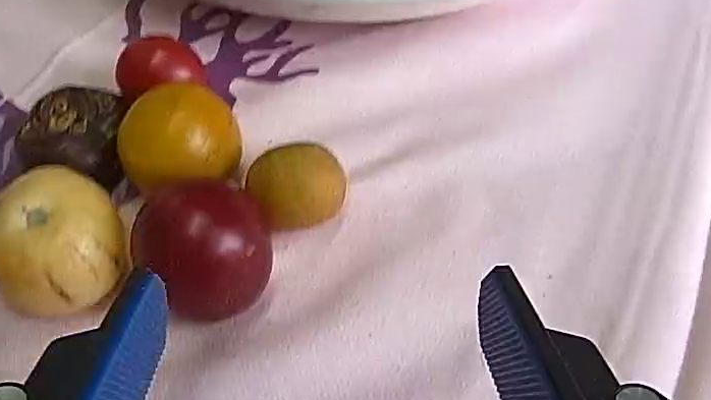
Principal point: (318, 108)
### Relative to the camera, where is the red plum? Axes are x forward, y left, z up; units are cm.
(14.7, 3.0, -3.1)

